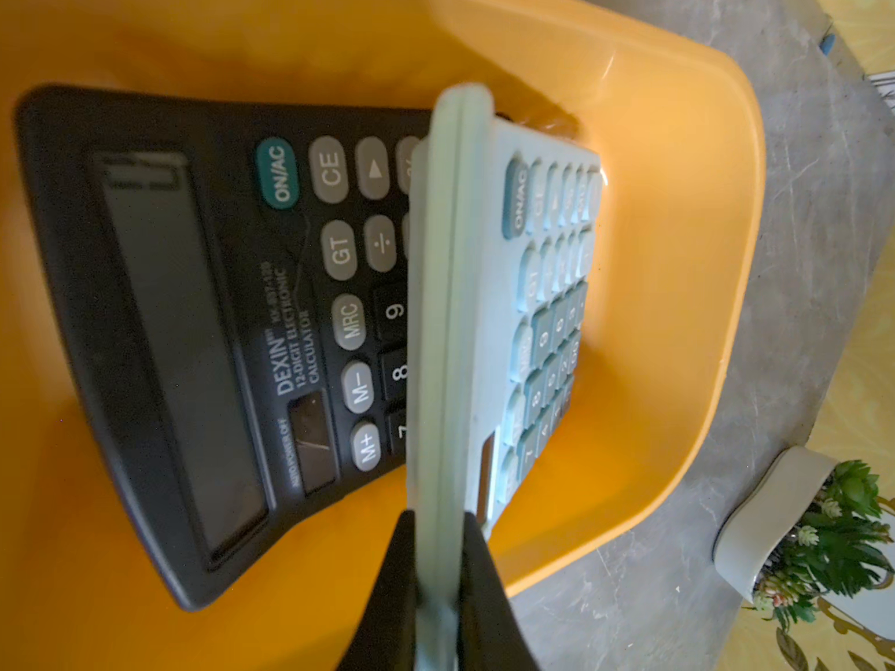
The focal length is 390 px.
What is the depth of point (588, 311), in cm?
20.8
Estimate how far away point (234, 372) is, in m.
0.101
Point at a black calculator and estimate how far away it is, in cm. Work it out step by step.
Location: (221, 218)
Endpoints: (191, 609), (224, 102)
Size in pixels = sqrt((224 - 191)^2 + (609 - 102)^2) = 508 px
Physical size: about 11.7 cm
Distance = focal length * physical size / size in pixels = 390 * 11.7 / 508 = 9.0 cm
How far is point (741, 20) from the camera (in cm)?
22.0
